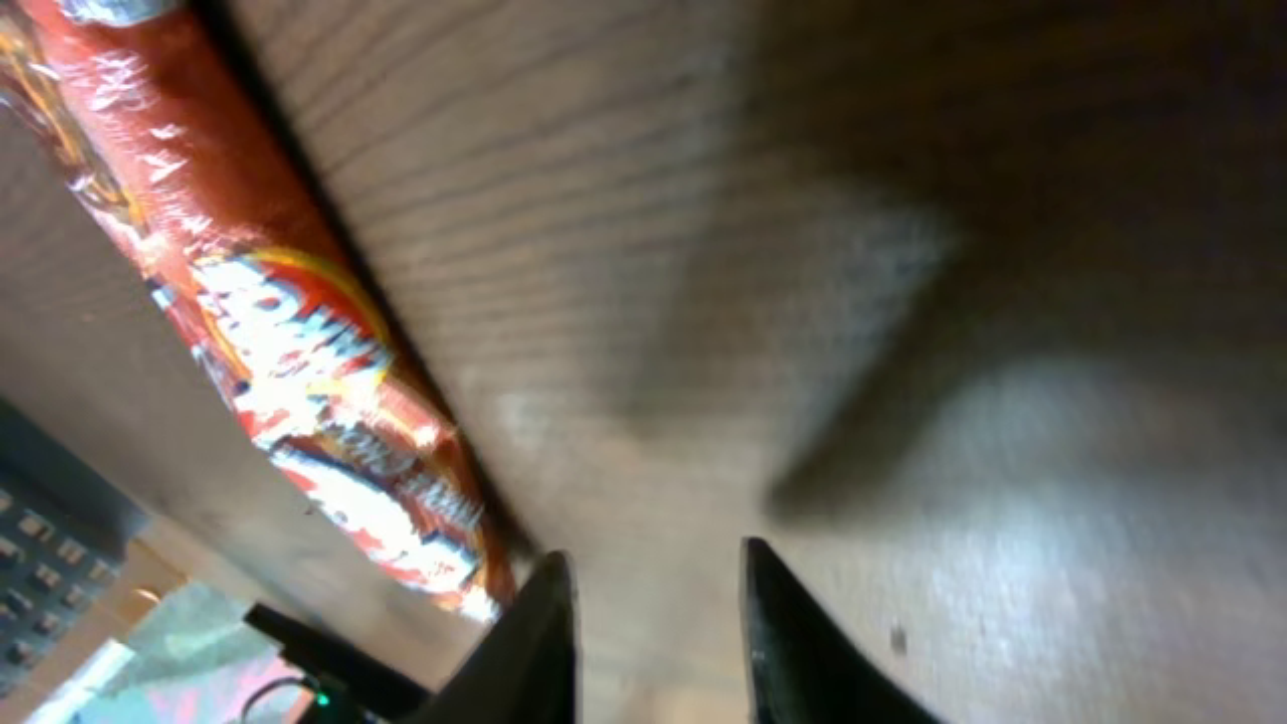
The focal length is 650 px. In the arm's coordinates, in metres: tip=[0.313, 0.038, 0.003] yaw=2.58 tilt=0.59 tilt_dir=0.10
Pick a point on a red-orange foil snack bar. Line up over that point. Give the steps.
Red-orange foil snack bar: at (117, 83)
Spot straight below the gripper: (679, 521)
Gap right in the picture ≈ -0.073 m
Gap up in the picture ≈ 0.059 m
Picture right, in the arm's axes = (cos(yaw), sin(yaw)) = (cos(2.58), sin(2.58)) = (-0.846, 0.533)
Picture up, in the arm's axes = (-sin(yaw), cos(yaw)) = (-0.533, -0.846)
Move = gap right × picture right + gap up × picture up = -0.073 × (-0.846, 0.533) + 0.059 × (-0.533, -0.846) = (0.030, -0.089) m
New position = tip + move = (0.313, 0.038) + (0.030, -0.089) = (0.343, -0.051) m
Distance to move = √(0.030² + (-0.089)²) = 0.094 m
Lined up to begin with (within 0.02 m)? 0.094 ≥ 0.02, so no
